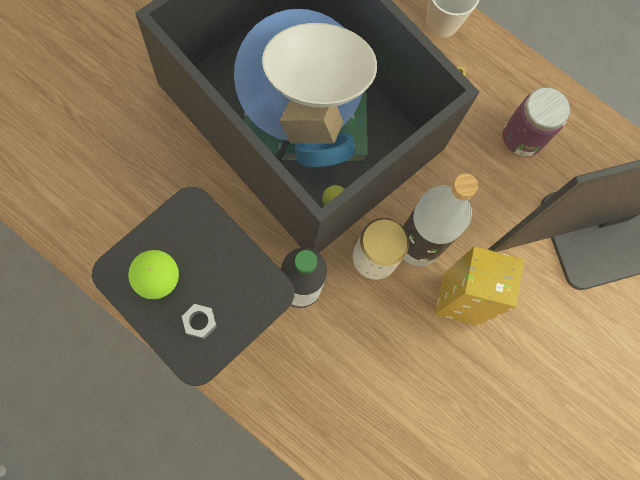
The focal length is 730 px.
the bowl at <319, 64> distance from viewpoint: 44 inches.
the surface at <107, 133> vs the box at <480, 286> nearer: The box at <480, 286>.
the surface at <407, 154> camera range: 41 inches.
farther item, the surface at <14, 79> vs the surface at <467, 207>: The surface at <14, 79>.
